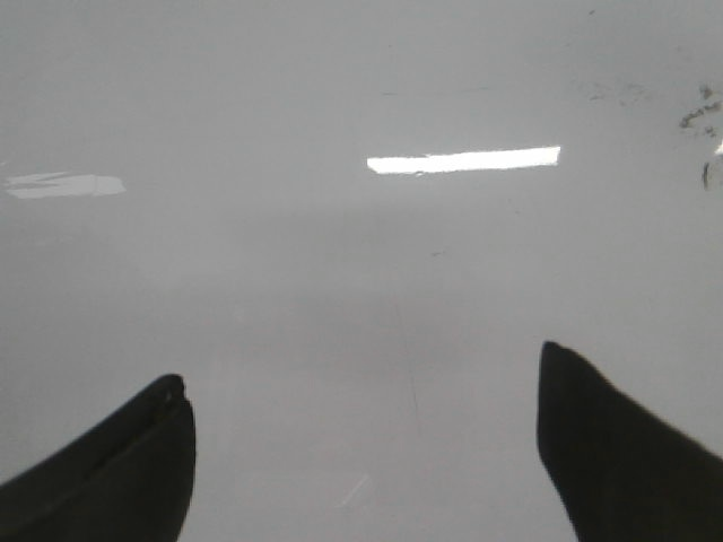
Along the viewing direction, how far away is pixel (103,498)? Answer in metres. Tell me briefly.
0.079 meters from the camera.

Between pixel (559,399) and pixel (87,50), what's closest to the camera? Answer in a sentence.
Pixel (559,399) is the nearer one.

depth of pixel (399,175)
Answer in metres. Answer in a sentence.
I'd estimate 0.344 meters.

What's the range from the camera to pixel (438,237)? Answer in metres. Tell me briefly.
0.342 meters.

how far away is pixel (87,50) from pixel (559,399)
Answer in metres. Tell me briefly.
About 0.377 meters, straight-line.

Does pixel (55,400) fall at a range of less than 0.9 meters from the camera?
Yes.

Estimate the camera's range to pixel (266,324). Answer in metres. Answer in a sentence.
It's roughly 0.360 meters from the lens.

